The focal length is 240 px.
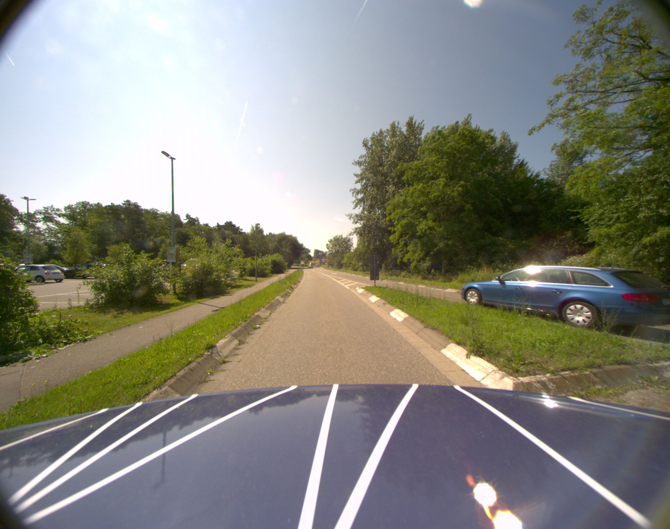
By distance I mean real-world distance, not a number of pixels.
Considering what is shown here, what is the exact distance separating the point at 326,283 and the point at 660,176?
1663cm

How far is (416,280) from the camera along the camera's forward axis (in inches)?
829

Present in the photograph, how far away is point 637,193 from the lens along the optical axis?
27.4 ft

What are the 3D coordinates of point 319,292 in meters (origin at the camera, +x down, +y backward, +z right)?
(1.47, -13.50, -0.95)

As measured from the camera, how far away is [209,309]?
32.0ft

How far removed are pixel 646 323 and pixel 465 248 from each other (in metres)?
19.4

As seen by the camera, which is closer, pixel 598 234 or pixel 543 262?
pixel 598 234

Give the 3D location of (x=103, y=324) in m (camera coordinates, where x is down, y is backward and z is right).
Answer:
(1.96, -8.03, -7.96)

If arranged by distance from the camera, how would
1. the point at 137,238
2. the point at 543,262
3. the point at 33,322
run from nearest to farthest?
the point at 33,322
the point at 543,262
the point at 137,238

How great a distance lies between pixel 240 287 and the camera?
20526 millimetres

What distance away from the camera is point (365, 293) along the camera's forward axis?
11686mm

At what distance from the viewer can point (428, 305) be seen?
7247mm

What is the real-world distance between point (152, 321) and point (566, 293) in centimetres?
1198

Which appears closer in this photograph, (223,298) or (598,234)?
(598,234)

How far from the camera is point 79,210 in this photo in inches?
2945

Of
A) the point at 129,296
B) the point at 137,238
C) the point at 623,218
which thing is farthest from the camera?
the point at 137,238

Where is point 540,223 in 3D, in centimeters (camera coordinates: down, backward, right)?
(-399, -2129, 1846)

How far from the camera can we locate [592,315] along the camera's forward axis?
5005 millimetres

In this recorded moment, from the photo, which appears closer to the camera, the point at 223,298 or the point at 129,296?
the point at 129,296

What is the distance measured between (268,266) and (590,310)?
39.8m

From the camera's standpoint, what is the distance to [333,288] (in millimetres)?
15524

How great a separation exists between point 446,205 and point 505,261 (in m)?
6.48

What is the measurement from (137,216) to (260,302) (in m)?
83.5
